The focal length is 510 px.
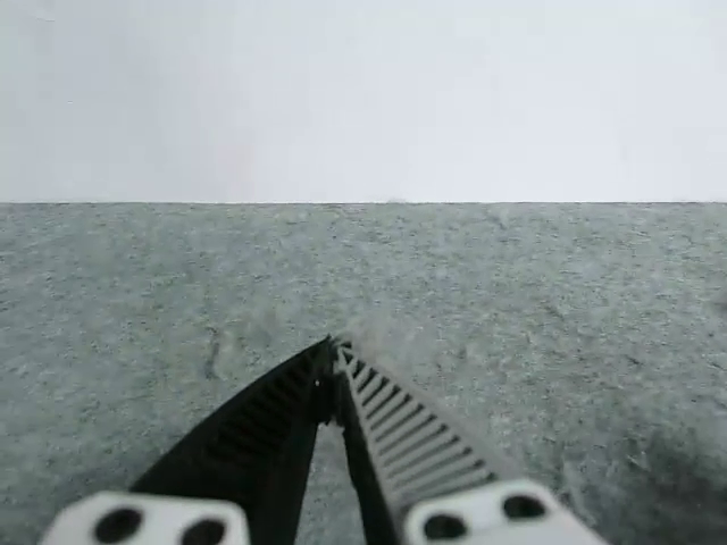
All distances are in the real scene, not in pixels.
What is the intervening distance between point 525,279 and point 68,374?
29.3 cm

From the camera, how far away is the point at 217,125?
428 mm

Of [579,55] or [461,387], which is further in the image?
[579,55]

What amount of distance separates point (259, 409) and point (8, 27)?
16.94 inches

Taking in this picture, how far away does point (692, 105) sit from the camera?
42.0 cm

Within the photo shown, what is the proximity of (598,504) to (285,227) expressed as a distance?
29.4cm

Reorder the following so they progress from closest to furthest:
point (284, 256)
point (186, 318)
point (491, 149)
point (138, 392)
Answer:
point (138, 392) → point (186, 318) → point (284, 256) → point (491, 149)

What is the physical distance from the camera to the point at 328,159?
44.5cm

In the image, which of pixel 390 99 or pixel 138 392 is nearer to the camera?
pixel 138 392

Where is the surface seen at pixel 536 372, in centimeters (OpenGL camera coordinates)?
(9.7, -5.5, -28.7)

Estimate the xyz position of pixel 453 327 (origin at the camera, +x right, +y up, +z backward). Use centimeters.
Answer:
(5.6, -3.3, -32.0)

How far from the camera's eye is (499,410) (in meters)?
0.266

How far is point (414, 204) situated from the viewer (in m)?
0.455

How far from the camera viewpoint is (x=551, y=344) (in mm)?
307

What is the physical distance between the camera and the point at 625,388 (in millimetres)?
276

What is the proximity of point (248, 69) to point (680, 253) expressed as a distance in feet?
1.192

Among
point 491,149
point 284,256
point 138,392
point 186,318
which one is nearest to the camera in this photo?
point 138,392

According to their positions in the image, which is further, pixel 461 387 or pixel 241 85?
pixel 241 85

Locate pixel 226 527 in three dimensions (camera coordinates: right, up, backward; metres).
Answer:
(-0.019, -0.035, -0.071)

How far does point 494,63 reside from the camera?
40.1 cm

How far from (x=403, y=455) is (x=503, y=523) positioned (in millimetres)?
22

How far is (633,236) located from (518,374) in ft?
0.658

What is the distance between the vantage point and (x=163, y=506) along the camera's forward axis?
2.88 inches
